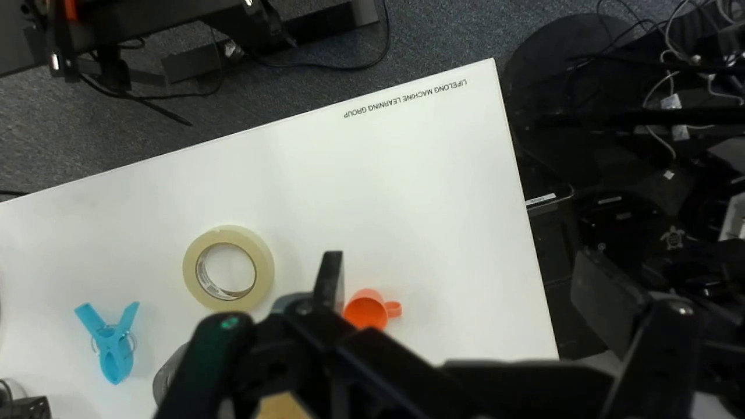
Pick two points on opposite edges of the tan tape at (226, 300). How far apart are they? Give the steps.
Actual size ≈ 12.0 cm
Edge pixels: (183, 268), (273, 268)
Size in the image = 273 - 183 = 90 px
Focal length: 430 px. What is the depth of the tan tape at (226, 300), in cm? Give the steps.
Depth = focal length · actual size / size in the image = 430 · 12.0 / 90 = 57.3 cm
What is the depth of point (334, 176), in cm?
56.3
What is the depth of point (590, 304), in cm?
14.6
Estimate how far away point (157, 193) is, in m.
0.570
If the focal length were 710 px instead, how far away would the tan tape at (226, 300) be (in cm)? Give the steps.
Depth = focal length · actual size / size in the image = 710 · 12.0 / 90 = 94.7 cm
